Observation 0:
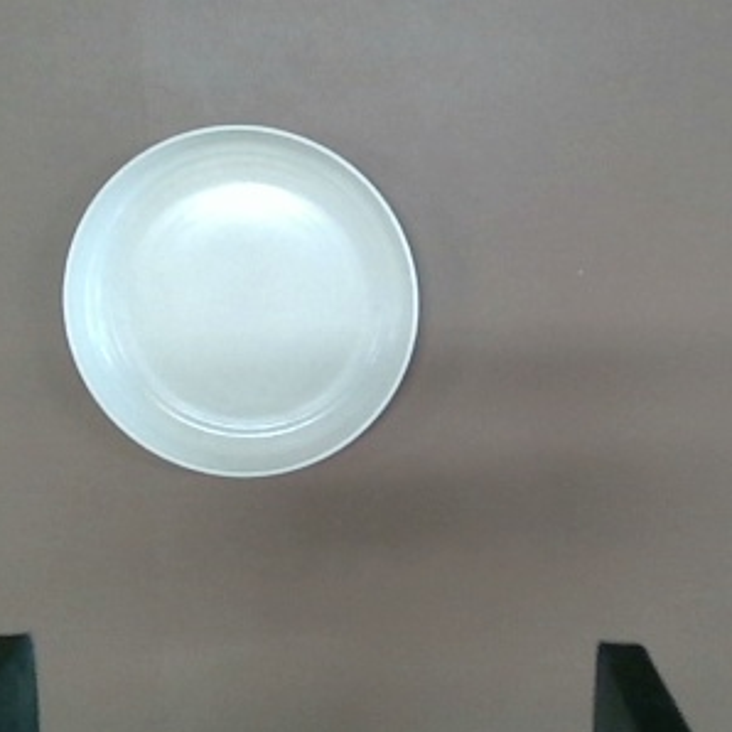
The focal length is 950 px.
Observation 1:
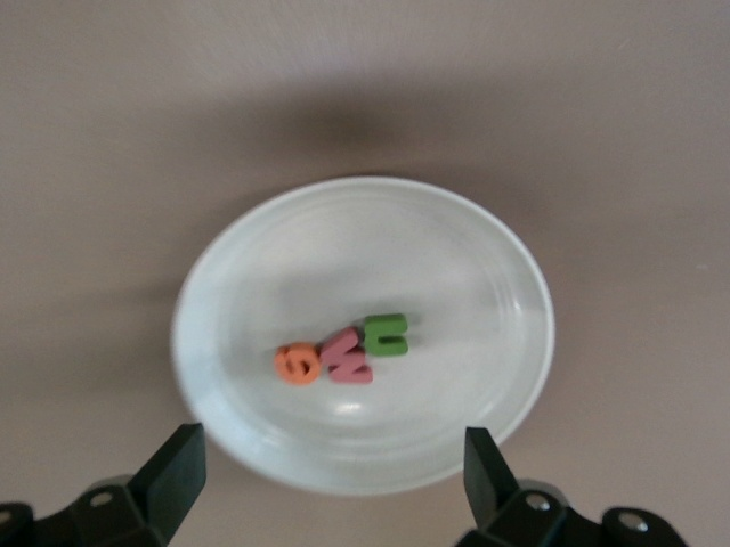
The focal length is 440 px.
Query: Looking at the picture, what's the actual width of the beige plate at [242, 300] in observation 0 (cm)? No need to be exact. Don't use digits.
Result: twenty centimetres
